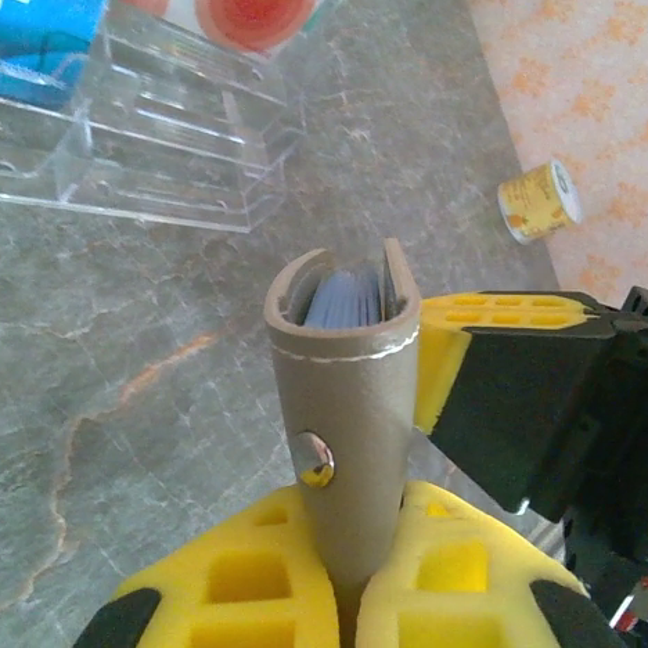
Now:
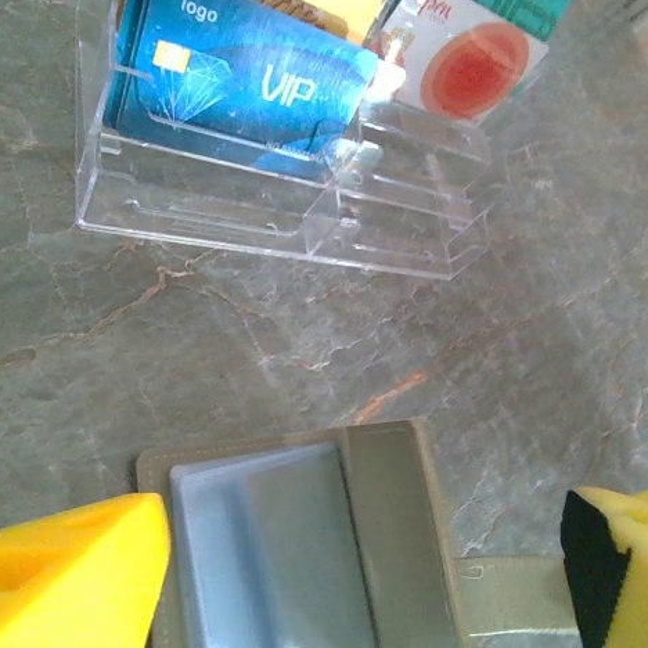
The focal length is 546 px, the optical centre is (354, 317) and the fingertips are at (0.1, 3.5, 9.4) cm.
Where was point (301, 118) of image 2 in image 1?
[20, 26]
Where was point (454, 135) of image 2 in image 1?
[243, 69]
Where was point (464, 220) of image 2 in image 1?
[260, 167]
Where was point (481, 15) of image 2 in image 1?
out of view
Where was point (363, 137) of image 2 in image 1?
[113, 59]
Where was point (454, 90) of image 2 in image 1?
[238, 16]
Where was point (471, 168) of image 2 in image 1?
[267, 109]
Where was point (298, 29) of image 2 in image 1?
out of view
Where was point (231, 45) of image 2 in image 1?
out of view
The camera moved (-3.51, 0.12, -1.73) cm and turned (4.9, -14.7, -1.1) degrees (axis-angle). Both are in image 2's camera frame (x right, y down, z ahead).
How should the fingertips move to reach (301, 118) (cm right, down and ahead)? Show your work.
Match in image 1: (20, 26)
Lens distortion: small
Without the rotation = (20, 26) rotated by (-4.9, 14.7, 1.1) degrees = (202, 106)
Disparity in x = 202 - 301 = -99 px
Pixels from centre = 202 - 354 = -152 px
Depth = (focal length * move right - pixels from centre * move ahead) / disparity = (546 * (-3.51) - (-152) * (-1.73)) / (-99) = (-1916.46 - 262.96) / (-99) = -2179.42 / (-99) = 22.0 cm
Right of the camera = (x - centre x) * depth / focal length = (301 - 354) * 22.0 / 546 = -2.1 cm
Down from the camera = (y - centre y) * depth / focal length = (118 - 317) * 22.0 / 546 = -8.0 cm
From the fingertips = (right, down, depth) - fingertips = (-2.1, -8.0, 22.0) - (0.1, 3.5, 9.4) = (-2.2, -11.5, 12.6) cm
Between the fingers? no
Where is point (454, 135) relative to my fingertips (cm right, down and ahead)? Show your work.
Match in image 1: (243, 69)
Lens distortion: small
Without the rotation = (243, 69) rotated by (-4.9, 14.7, 1.1) degrees = (390, 127)
Disparity in x = 390 - 454 = -64 px
Pixels from centre = 390 - 354 = 36 px
Depth = (focal length * move right - pixels from centre * move ahead) / disparity = (546 * (-3.51) - 36 * (-1.73)) / (-64) = (-1916.46 - (-62.28)) / (-64) = -1854.18 / (-64) = 29.0 cm
Right of the camera = (x - centre x) * depth / focal length = (454 - 354) * 29.0 / 546 = 5.3 cm
Down from the camera = (y - centre y) * depth / focal length = (135 - 317) * 29.0 / 546 = -9.7 cm
From the fingertips = (right, down, depth) - fingertips = (5.3, -9.7, 29.0) - (0.1, 3.5, 9.4) = (5.2, -13.2, 19.6) cm
Between the fingers? no
